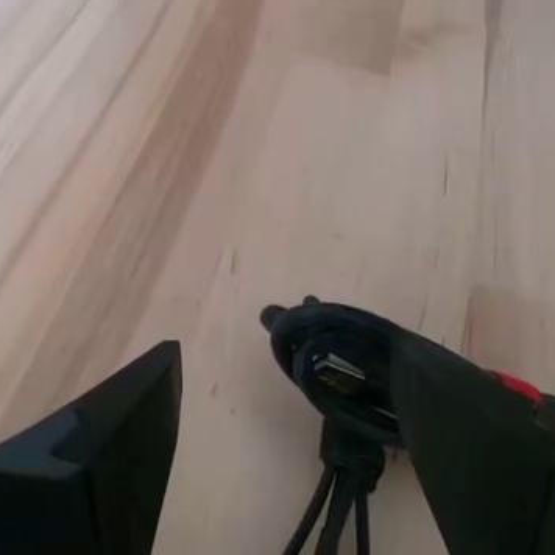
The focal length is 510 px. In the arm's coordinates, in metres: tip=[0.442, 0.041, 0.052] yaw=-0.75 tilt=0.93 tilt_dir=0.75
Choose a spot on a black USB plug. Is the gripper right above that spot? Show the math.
Black USB plug: at (331, 368)
Where the gripper would land: (261, 438)
Gap right in the picture ≈ 0.014 m
Gap up in the picture ≈ 0.007 m
Picture right, in the arm's axes = (cos(yaw), sin(yaw)) = (cos(-0.75), sin(-0.75)) = (0.732, -0.682)
Picture up, in the arm's axes = (-sin(yaw), cos(yaw)) = (0.682, 0.732)
Move = gap right × picture right + gap up × picture up = 0.014 × (0.732, -0.682) + 0.007 × (0.682, 0.732) = (0.015, -0.004) m
Target = tip + move = (0.442, 0.041) + (0.015, -0.004) = (0.457, 0.037) m
Distance to move = √(0.015² + (-0.004)²) = 0.016 m
Lined up (within 0.02 m)? 0.016 < 0.02, so yes
